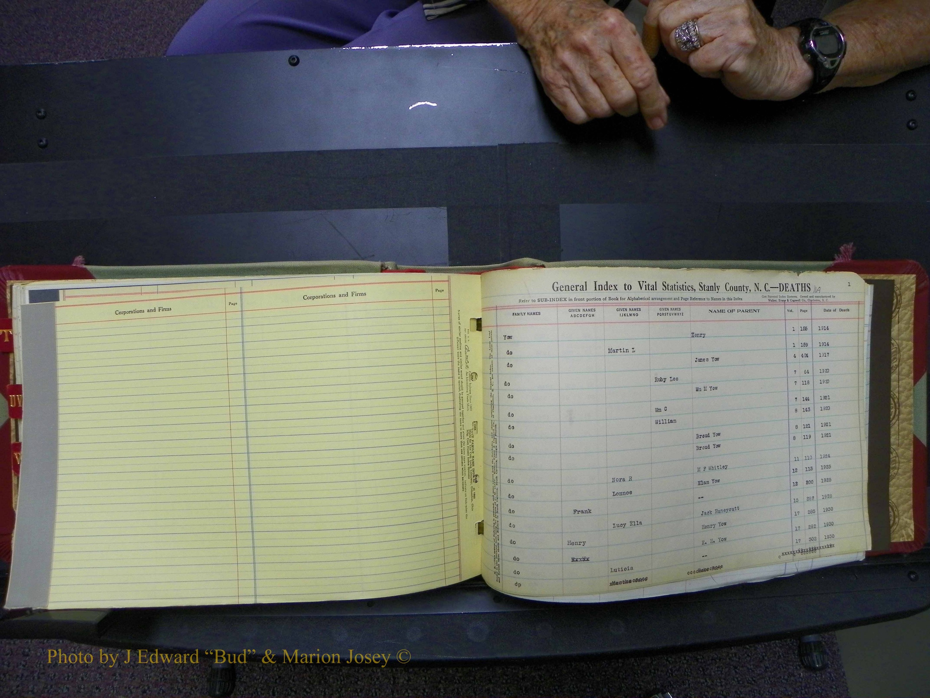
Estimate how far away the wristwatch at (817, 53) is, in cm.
58.0
